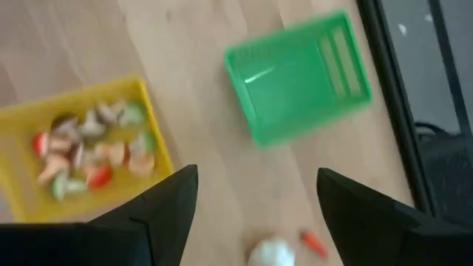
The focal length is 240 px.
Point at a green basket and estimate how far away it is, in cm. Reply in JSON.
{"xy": [297, 76], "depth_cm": 32.0}
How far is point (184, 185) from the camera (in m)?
0.084
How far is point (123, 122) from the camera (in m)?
0.274
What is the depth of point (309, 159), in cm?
33.3
